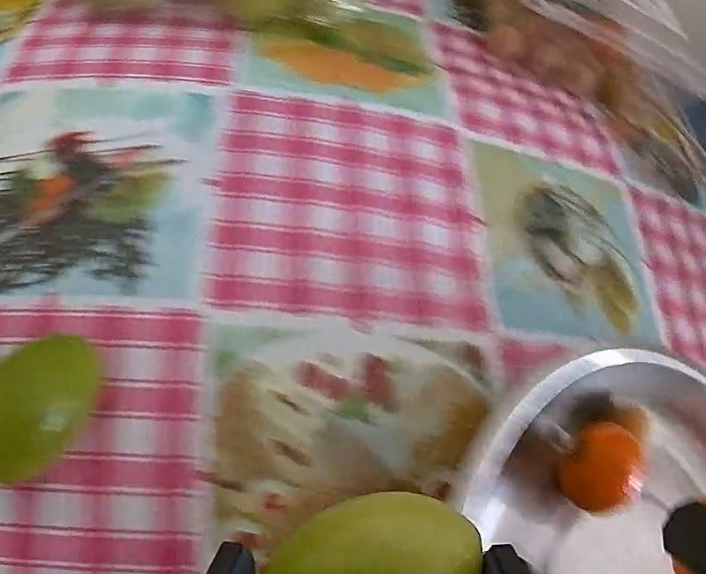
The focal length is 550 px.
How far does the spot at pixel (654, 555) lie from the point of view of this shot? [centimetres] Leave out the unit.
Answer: 20.6
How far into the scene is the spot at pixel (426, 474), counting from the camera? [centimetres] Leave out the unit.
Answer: 19.4
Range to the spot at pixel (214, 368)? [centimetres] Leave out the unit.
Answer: 18.9
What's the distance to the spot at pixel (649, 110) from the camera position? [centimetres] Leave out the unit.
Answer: 39.8
